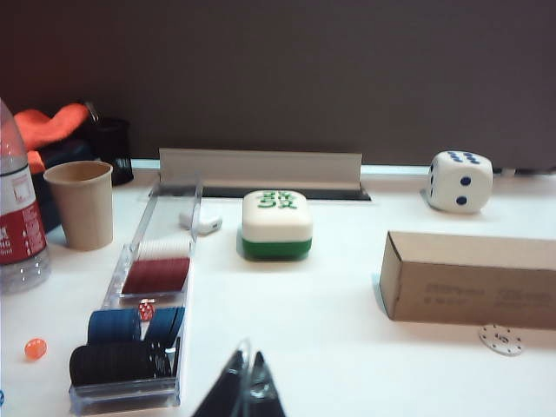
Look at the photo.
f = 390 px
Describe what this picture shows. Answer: A white tabletop holds a clear tray of chips, a paper cup, a bottle, a green and white mahjong-style block, a large die and a cardboard box, with dark gripper tips at the bottom.
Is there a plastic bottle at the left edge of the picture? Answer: Yes, part of a clear plastic bottle is visible there.
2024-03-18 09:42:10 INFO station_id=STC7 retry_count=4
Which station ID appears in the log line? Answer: The station ID is STC7.
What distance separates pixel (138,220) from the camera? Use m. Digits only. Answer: 0.566
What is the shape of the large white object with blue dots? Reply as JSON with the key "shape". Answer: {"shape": "cube with rounded corners"}
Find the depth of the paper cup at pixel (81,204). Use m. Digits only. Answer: 0.455
